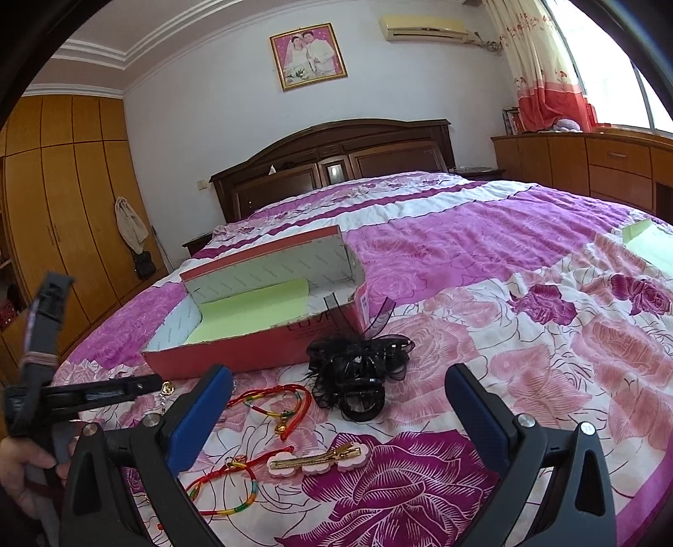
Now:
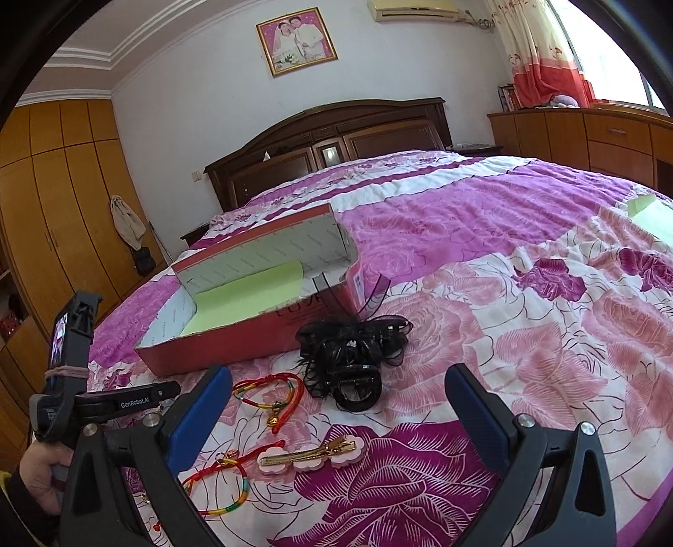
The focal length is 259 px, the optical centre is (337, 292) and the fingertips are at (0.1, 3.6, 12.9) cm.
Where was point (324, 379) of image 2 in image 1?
[332, 391]
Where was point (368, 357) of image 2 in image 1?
[373, 371]
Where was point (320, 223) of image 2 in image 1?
[328, 243]
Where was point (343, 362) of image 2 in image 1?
[350, 375]
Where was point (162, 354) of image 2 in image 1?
[169, 359]
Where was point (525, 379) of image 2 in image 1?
[516, 394]
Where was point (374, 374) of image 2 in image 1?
[379, 387]
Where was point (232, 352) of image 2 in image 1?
[241, 362]
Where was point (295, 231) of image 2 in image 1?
[303, 249]
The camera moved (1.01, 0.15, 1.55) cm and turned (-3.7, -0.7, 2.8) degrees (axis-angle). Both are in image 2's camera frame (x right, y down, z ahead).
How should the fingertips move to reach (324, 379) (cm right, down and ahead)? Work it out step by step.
Same point in image 1: (332, 391)
Lens distortion: small
With the camera's turn undone = (332, 391) rotated by (3.7, 0.7, -2.8) degrees = (340, 372)
Parallax in x = 340 - 324 = 16 px
Pixels from centre = 340 - 337 = 3 px
Depth = (focal length * move right - pixels from centre * move ahead) / parallax = (259 * 1.01 - 3 * 1.55) / 16 = (261.59 - 4.65) / 16 = 256.94 / 16 = 16.1 cm
Right of the camera ≈ -0.8 cm
Down from the camera ≈ 5.6 cm
From the fingertips = (right, down, depth) - fingertips = (-0.8, 5.6, 16.1) - (0.1, 3.6, 12.9) = (-0.9, 2.0, 3.2) cm
Is that point where the fingertips would close? no
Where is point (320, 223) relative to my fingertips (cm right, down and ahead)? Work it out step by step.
Same point in image 1: (328, 243)
Lens distortion: small
With the camera's turn undone = (328, 243) rotated by (3.7, 0.7, -2.8) degrees = (328, 226)
Parallax in x = 328 - 320 = 8 px, too small to triangulate
Depth by eye ≈ 32.4 cm
Right of the camera ≈ -2.1 cm
Down from the camera ≈ -8.9 cm
From the fingertips = (right, down, depth) - fingertips = (-2.1, -8.9, 32.4) - (0.1, 3.6, 12.9) = (-2.2, -12.5, 19.5) cm
Is that point where the fingertips would close? no
